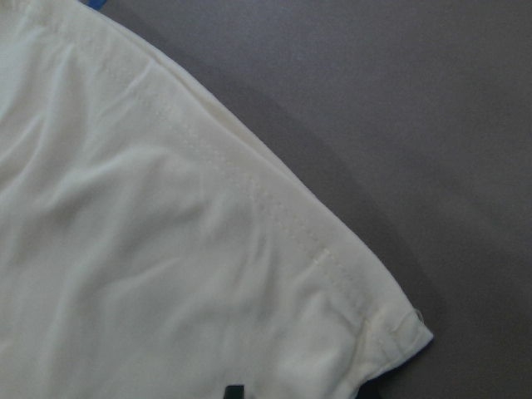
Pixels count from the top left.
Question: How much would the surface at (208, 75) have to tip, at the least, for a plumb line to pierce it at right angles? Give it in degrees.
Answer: 0

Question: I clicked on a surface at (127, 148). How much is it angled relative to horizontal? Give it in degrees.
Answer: 5

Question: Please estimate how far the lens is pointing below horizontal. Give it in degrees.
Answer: 75

